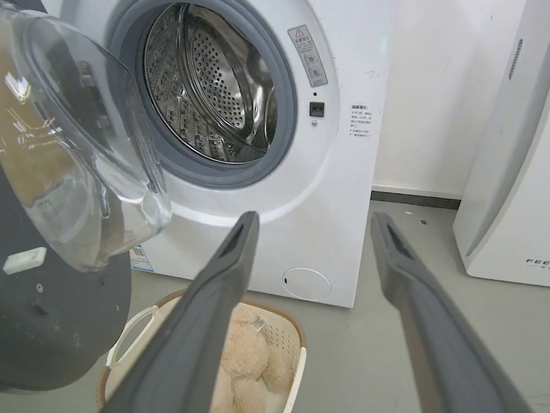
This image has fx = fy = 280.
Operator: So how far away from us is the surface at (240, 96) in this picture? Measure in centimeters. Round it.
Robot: It's about 85 cm away.
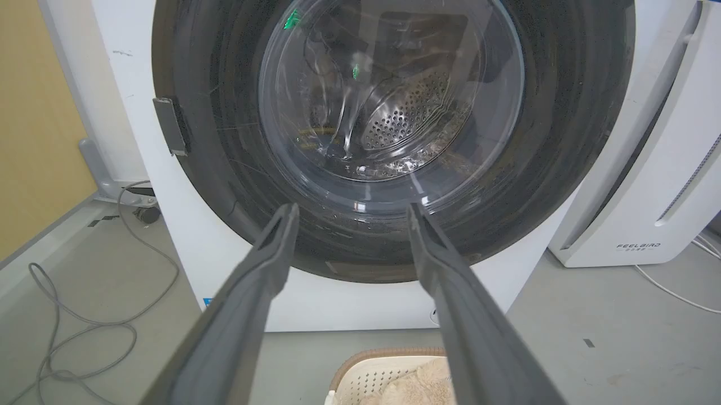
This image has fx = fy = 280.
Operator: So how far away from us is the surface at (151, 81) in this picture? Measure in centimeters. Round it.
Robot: It's about 29 cm away.
